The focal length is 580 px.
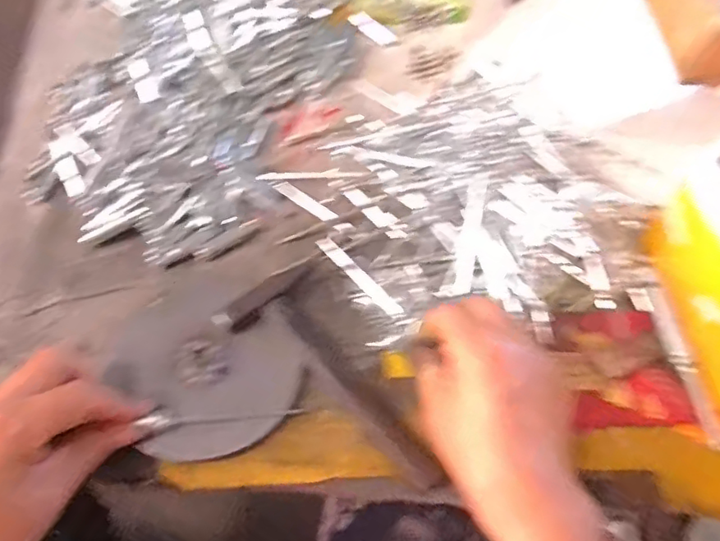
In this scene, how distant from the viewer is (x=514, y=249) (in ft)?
1.42

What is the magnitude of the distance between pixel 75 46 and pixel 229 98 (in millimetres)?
172

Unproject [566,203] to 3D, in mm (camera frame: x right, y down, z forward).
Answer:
(157, -51, 451)

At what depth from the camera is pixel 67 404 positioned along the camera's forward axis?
315 mm

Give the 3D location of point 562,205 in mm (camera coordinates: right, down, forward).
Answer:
(155, -50, 451)

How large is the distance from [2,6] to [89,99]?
180 millimetres

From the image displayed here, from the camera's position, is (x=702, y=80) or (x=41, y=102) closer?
(x=702, y=80)

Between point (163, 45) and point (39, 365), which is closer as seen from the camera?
point (39, 365)

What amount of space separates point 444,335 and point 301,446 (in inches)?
4.55

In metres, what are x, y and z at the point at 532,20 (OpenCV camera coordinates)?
(0.177, -0.257, 0.604)

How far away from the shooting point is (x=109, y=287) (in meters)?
0.42

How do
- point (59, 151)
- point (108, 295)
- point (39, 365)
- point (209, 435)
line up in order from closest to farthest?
1. point (39, 365)
2. point (209, 435)
3. point (108, 295)
4. point (59, 151)

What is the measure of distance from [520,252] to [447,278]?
0.186ft

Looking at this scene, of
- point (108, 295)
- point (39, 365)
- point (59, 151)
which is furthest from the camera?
point (59, 151)

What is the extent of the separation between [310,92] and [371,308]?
0.761 feet

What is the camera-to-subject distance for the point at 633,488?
371 mm

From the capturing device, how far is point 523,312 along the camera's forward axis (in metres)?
0.42

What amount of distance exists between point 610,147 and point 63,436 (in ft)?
1.60

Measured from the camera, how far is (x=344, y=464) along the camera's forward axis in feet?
1.19

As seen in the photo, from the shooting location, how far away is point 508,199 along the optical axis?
452mm

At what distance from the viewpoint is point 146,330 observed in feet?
1.30

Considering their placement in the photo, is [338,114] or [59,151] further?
[338,114]

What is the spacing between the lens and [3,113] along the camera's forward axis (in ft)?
1.67
